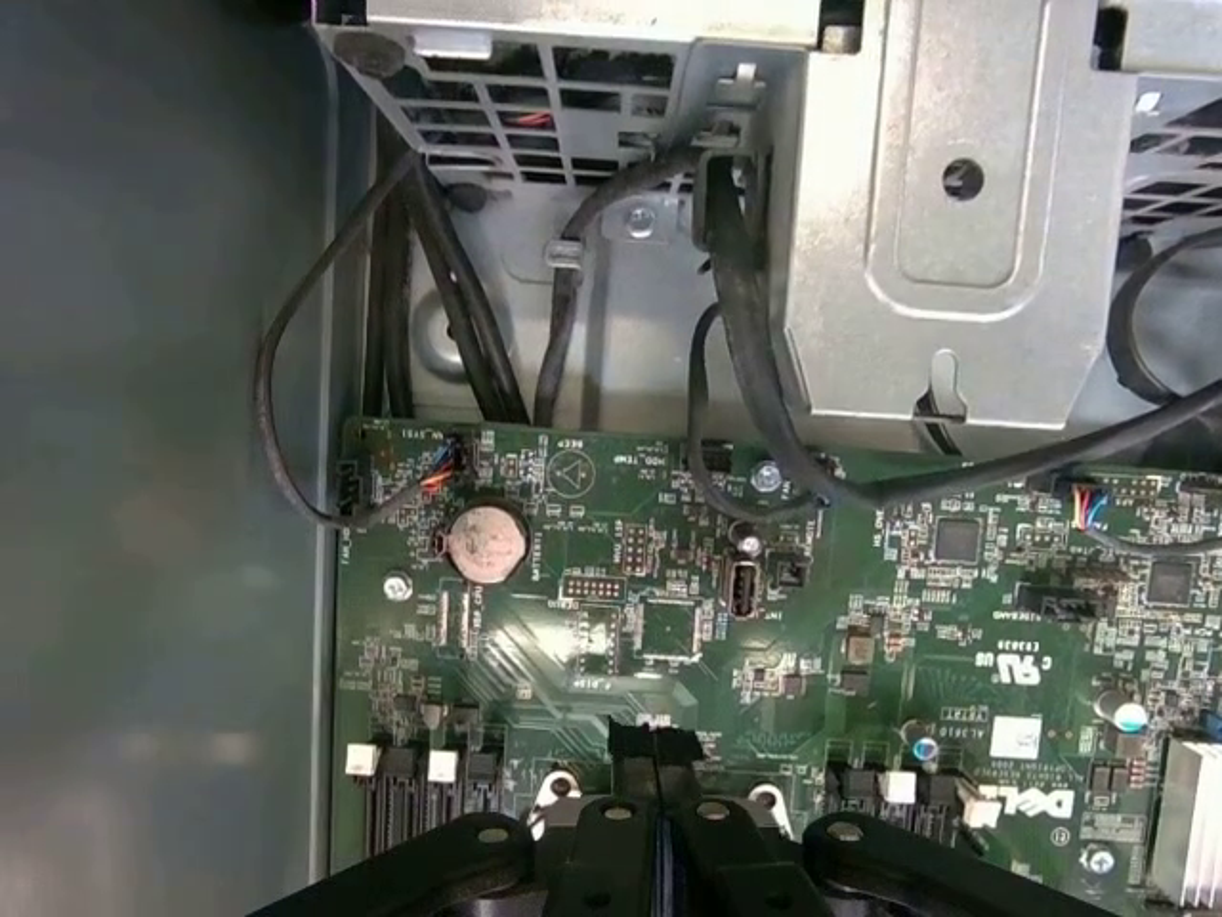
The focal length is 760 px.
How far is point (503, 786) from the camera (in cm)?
20.7
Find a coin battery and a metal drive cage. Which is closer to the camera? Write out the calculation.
Coin battery: at (482, 541), depth ≈ 19.5 cm
Metal drive cage: at (955, 213), depth ≈ 11.1 cm
Depths: 11.1 < 19.5
Closer: metal drive cage
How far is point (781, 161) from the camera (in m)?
0.120
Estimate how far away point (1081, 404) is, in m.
0.209
